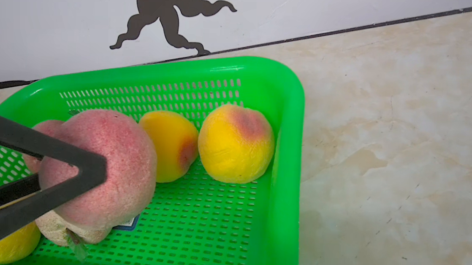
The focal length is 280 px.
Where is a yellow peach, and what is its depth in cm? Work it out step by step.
Location: (172, 132)
Opposite edges: (163, 110), (182, 175)
Apparent size = √((182 - 163)² + (175 - 110)²) = 68 px
Real size ≈ 7.0 cm
Depth = focal length · real size / apparent size = 280 · 7.0 / 68 = 28.8 cm
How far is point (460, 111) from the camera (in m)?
0.313
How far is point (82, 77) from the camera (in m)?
0.365
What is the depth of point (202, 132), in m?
0.294
